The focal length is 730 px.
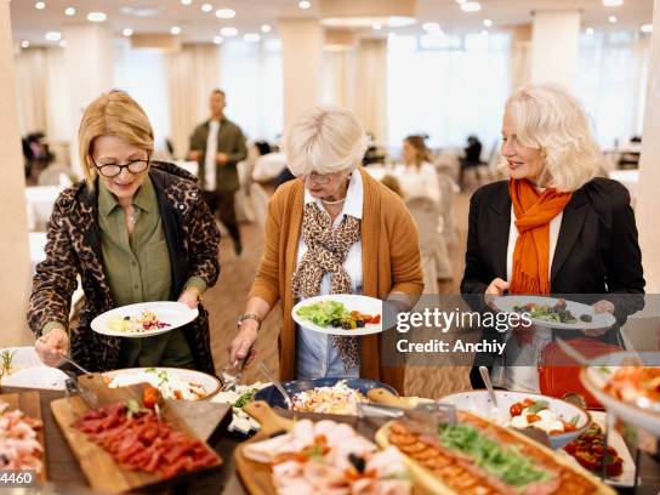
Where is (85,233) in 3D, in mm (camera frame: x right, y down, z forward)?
(-664, -38, 1960)

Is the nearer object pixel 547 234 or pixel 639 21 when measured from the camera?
pixel 547 234

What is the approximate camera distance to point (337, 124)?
75.8 inches

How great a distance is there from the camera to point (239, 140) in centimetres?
728

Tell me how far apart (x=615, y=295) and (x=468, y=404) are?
56 cm

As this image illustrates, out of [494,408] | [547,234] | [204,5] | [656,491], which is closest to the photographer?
[656,491]

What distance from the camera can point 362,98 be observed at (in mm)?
15423

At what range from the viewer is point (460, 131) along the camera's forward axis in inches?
603

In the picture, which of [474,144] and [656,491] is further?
[474,144]

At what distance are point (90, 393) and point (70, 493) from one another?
0.28 m

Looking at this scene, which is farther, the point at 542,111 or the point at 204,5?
the point at 204,5

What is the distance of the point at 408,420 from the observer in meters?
1.25

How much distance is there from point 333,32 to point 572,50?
12.9 ft

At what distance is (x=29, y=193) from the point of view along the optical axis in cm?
609

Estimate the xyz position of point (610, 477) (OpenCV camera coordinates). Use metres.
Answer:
(0.52, 0.42, 1.35)

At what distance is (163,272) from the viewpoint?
2065 millimetres

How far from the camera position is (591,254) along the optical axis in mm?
1883

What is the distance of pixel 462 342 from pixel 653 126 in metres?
1.62

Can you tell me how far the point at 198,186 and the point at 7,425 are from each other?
3.43 ft

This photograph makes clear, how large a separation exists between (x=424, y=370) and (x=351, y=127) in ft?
8.92

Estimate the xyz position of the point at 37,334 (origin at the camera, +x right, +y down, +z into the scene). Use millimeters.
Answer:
(-764, 226, 1879)

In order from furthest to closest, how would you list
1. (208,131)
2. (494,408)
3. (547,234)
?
(208,131), (547,234), (494,408)

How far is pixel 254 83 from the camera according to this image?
51.4 feet
